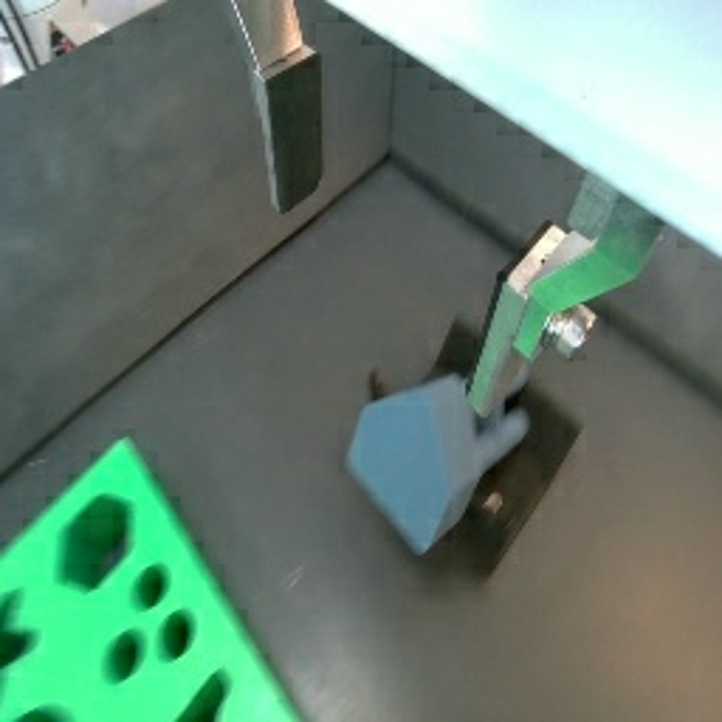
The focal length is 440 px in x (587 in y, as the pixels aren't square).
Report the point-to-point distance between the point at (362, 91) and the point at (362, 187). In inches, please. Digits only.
3.3
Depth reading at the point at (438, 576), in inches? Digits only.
12.7
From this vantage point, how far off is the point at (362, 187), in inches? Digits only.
21.0
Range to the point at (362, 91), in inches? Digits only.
20.7
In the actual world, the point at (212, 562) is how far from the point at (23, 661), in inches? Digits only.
4.7
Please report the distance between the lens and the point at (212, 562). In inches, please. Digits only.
13.4
